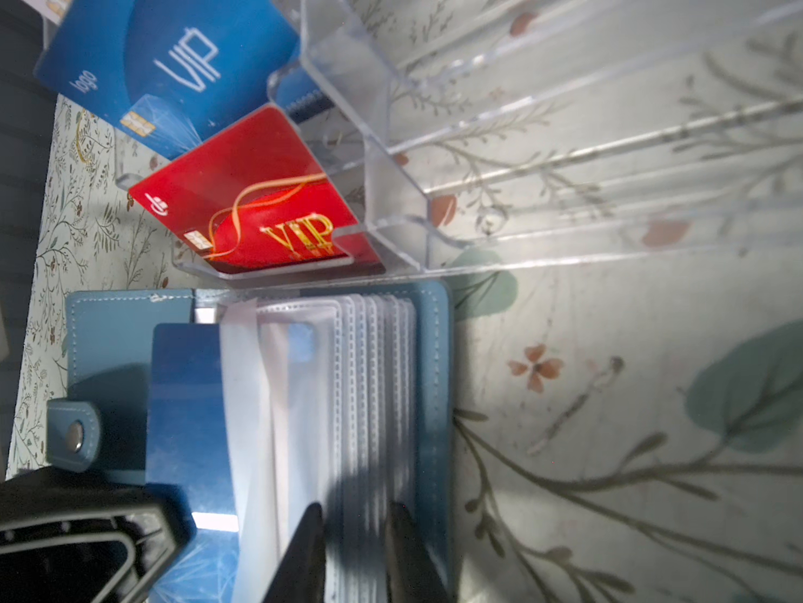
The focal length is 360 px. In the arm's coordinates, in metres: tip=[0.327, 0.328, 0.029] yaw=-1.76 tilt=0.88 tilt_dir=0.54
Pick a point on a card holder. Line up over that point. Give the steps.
Card holder: at (111, 333)
Spot straight below the gripper: (354, 525)
Error right in the image ≈ -0.101 m
Error up in the image ≈ 0.052 m
Image right, in the arm's axes = (cos(yaw), sin(yaw)) = (cos(-1.76), sin(-1.76)) = (-0.188, -0.982)
Image up, in the arm's axes = (-sin(yaw), cos(yaw)) = (0.982, -0.188)
Move = error right * image right + error up * image up = -0.101 * (-0.188, -0.982) + 0.052 * (0.982, -0.188) = (0.070, 0.089) m
New position = tip + move = (0.327, 0.328) + (0.070, 0.089) = (0.397, 0.417) m
Length of the move = sqrt(0.070^2 + 0.089^2) = 0.113 m
Lined up already (within 0.02 m)? 0.113 >= 0.02, so no
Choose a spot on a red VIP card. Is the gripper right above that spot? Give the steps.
Red VIP card: at (251, 197)
Spot straight below the gripper: (354, 525)
Error right in the image ≈ -0.024 m
Error up in the image ≈ 0.085 m
Image right, in the arm's axes = (cos(yaw), sin(yaw)) = (cos(-1.76), sin(-1.76)) = (-0.188, -0.982)
Image up, in the arm's axes = (-sin(yaw), cos(yaw)) = (0.982, -0.188)
Move = error right * image right + error up * image up = -0.024 * (-0.188, -0.982) + 0.085 * (0.982, -0.188) = (0.088, 0.008) m
New position = tip + move = (0.327, 0.328) + (0.088, 0.008) = (0.415, 0.336) m
Length of the move = sqrt(0.088^2 + 0.008^2) = 0.088 m
Lined up (within 0.02 m)? 0.088 >= 0.02, so no
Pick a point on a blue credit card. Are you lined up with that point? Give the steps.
Blue credit card: at (186, 415)
Spot straight below the gripper: (354, 525)
Error right in the image ≈ -0.045 m
Error up in the image ≈ 0.025 m
Image right, in the arm's axes = (cos(yaw), sin(yaw)) = (cos(-1.76), sin(-1.76)) = (-0.188, -0.982)
Image up, in the arm's axes = (-sin(yaw), cos(yaw)) = (0.982, -0.188)
Move = error right * image right + error up * image up = -0.045 * (-0.188, -0.982) + 0.025 * (0.982, -0.188) = (0.033, 0.039) m
New position = tip + move = (0.327, 0.328) + (0.033, 0.039) = (0.360, 0.367) m
Length of the move = sqrt(0.033^2 + 0.039^2) = 0.051 m
Lined up (within 0.02 m)? 0.051 >= 0.02, so no
